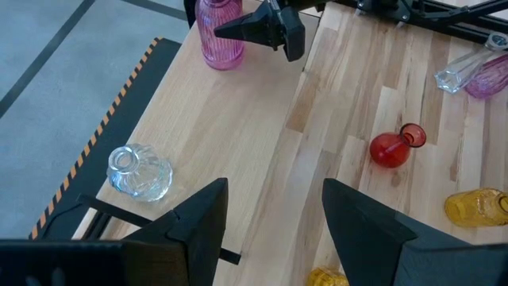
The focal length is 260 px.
Q: If the picture were gradually cropped from its left side, which of the pink ribbed vase at [223, 50] or the red vase at [392, 144] would survive longer? Answer in JSON.
A: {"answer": "the red vase"}
Q: Would pushing the red vase at [392, 144] to the left, as seen from the camera, move it toward the pink ribbed vase at [223, 50]? Answer in JSON.
A: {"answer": "yes"}
Q: Scanning the photo from top to bottom, which of the red vase at [392, 144] or the pink ribbed vase at [223, 50] would you reach last? Answer in JSON.
A: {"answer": "the red vase"}
Q: If pixels are streamed from the bottom row upward, does the red vase at [392, 144] arrive before the pink ribbed vase at [223, 50]? Answer in JSON.
A: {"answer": "yes"}
